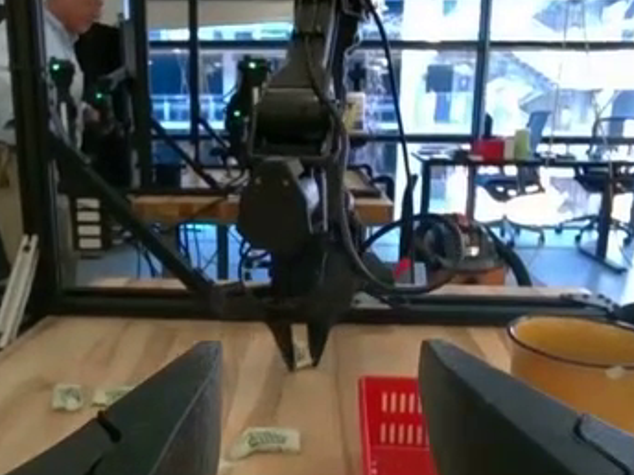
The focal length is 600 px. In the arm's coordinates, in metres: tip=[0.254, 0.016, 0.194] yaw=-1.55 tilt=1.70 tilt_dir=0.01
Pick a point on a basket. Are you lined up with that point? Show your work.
Basket: pixel (402, 468)
Spot straight below the gripper: below the image
Error right in the image ≈ 0.076 m
Error up in the image ≈ 0.295 m
Image right, in the arm's axes = (cos(yaw), sin(yaw)) = (cos(-1.55), sin(-1.55)) = (0.021, -1.000)
Image up, in the arm's axes = (-sin(yaw), cos(yaw)) = (1.000, 0.021)
Move = error right * image right + error up * image up = 0.076 * (0.021, -1.000) + 0.295 * (1.000, 0.021) = (0.297, -0.070) m
New position = tip + move = (0.254, 0.016) + (0.297, -0.070) = (0.551, -0.054) m
Distance to move = sqrt(0.297^2 + (-0.070)^2) = 0.305 m
Lined up (within 0.02 m)? 0.305 >= 0.02, so no
